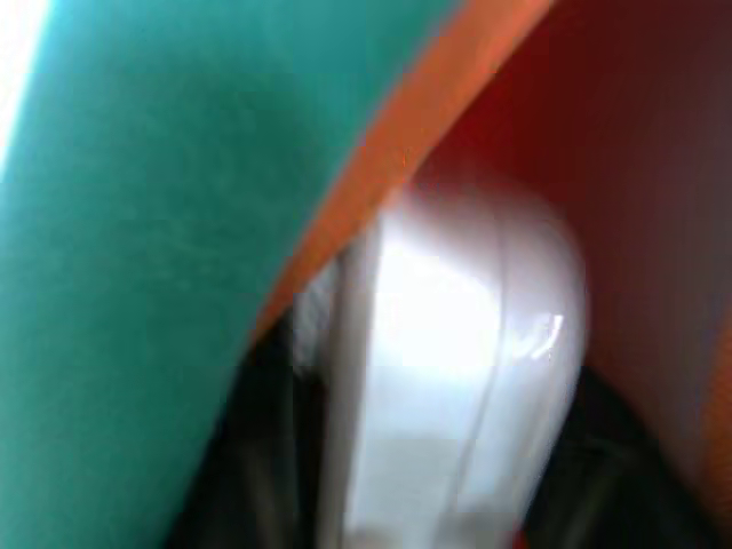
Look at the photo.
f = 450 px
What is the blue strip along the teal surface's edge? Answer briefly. The strip is orange, not blue
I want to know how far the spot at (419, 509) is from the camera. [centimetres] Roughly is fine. 6
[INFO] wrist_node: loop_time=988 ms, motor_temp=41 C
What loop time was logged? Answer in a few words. 988 ms
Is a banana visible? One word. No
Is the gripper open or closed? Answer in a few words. Can't tell from this view
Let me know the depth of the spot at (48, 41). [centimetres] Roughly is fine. 5
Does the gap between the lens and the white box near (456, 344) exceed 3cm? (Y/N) Y.
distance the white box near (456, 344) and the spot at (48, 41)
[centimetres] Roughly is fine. 6
